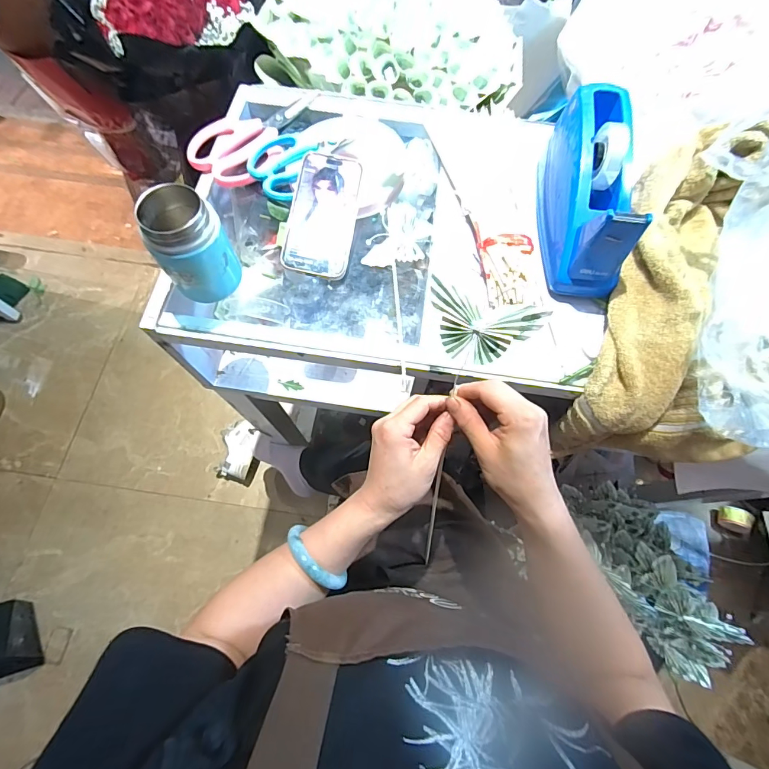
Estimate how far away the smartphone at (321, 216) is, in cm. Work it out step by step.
Edge pixels: (335, 155), (312, 276)
Real span across the line of sight ~ 14.0 cm
Apparent span = sqrt((335 - 312)**2 + (276 - 155)**2) = 123 px
Focal length ~ 400 px
Distance = focal length * real span / apparent span = 400 * 14.0 / 123 = 45.5 cm
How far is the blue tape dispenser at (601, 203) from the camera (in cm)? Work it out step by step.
Edge pixels: (594, 83), (593, 299)
Real span across the line of sight ~ 23.8 cm
Apparent span = sqrt((594 - 593)**2 + (299 - 83)**2) = 216 px
Distance = focal length * real span / apparent span = 400 * 23.8 / 216 = 44.1 cm
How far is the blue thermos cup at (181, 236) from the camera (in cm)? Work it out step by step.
Edge pixels: (150, 186), (225, 298)
Real span across the line of sight ~ 13.5 cm
Apparent span = sqrt((225 - 150)**2 + (298 - 186)**2) = 135 px
Distance = focal length * real span / apparent span = 400 * 13.5 / 135 = 40.0 cm
